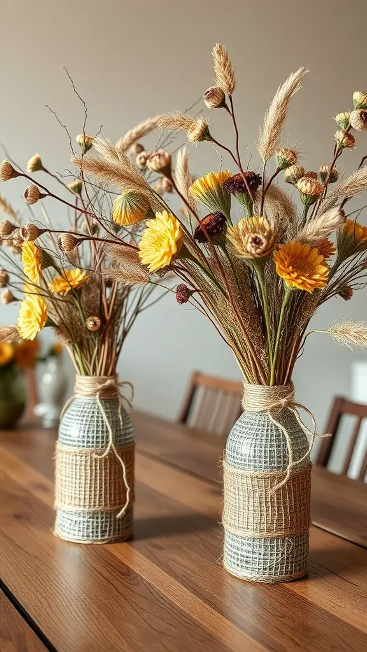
Query: How far does the burlap wrapped vase located at x=267, y=488 lie from the point of view of this shot? Reply in plain English.
Result: About 1.37 m.
Query: camera-to-white vase located at x=51, y=391 minus camera-to-jute twine bow located at x=104, y=392? Reply in plain English.
Result: About 0.99 m.
Query: Order the dried pampas grass plume located at x=278, y=114 and point x=104, y=544 by distance to the camera: which is closest? Reply in plain English.
Result: It's the dried pampas grass plume located at x=278, y=114.
Query: What depth does the camera see point x=281, y=555 at? Reply in plain English.
Result: Somewhere near 1.39 m.
Query: More than 1.4 m between the camera and point x=51, y=122? (yes/no)
Result: yes
Query: Determine the distance from the burlap wrapped vase located at x=267, y=488 to the jute twine bow located at x=104, y=392. Reply in plain English.
Result: About 0.30 m.
